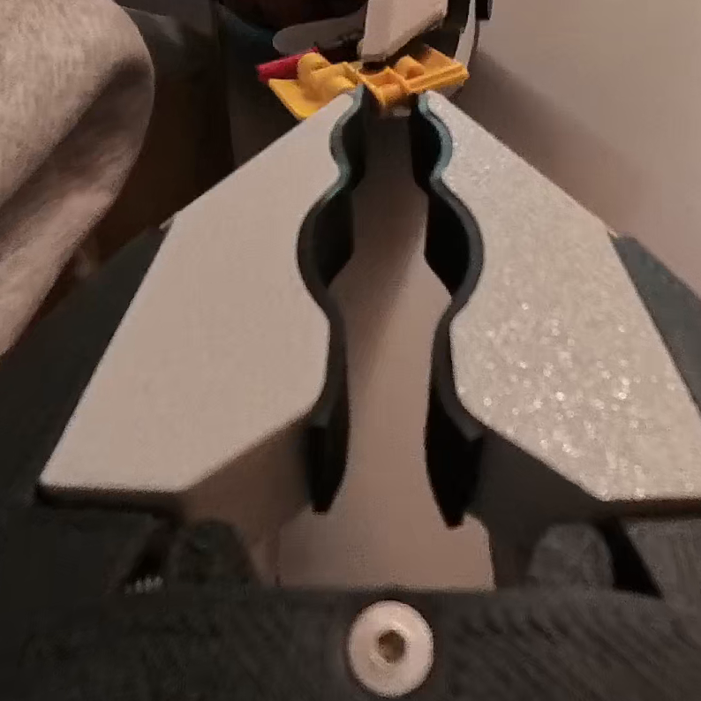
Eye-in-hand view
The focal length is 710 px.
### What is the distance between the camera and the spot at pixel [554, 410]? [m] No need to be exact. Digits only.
0.07

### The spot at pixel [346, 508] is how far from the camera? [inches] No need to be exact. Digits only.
8

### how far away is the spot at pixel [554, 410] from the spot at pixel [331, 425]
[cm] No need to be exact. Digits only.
2

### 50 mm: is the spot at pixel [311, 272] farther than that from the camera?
yes

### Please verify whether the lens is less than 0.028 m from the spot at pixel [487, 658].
no

